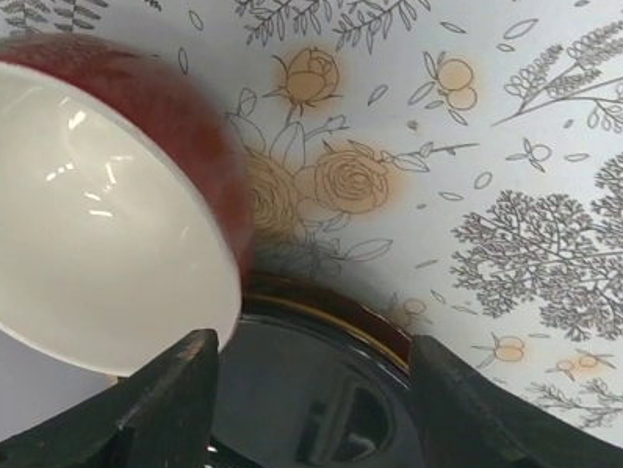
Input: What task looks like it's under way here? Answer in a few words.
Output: Moving or stacking dishes
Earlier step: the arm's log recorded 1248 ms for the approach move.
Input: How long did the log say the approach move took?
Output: The log recorded 1248 ms for the approach move.
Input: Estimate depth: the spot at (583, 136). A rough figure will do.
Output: Roughly 185 millimetres.
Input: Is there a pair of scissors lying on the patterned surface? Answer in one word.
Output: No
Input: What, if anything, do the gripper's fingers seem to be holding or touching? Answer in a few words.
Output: Possibly the bowl's rim
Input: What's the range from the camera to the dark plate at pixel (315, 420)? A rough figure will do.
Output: Roughly 271 millimetres.
